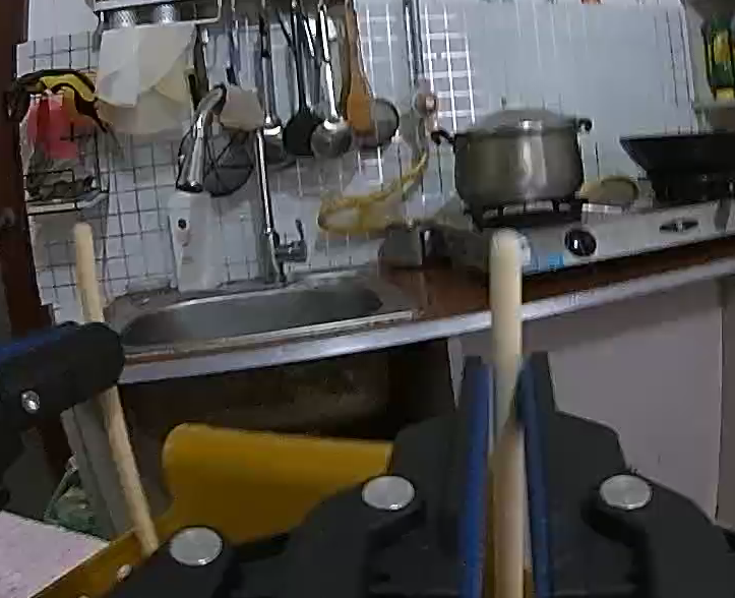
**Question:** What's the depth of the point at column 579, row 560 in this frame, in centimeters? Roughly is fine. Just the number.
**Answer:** 7

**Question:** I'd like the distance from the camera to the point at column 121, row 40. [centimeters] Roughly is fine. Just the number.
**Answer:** 111

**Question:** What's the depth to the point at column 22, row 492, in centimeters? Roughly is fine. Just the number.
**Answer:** 140

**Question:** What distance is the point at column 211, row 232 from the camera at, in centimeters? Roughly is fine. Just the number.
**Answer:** 132

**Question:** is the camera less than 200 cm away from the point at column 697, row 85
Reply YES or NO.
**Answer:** YES

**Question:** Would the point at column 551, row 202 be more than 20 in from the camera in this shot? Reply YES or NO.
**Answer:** YES

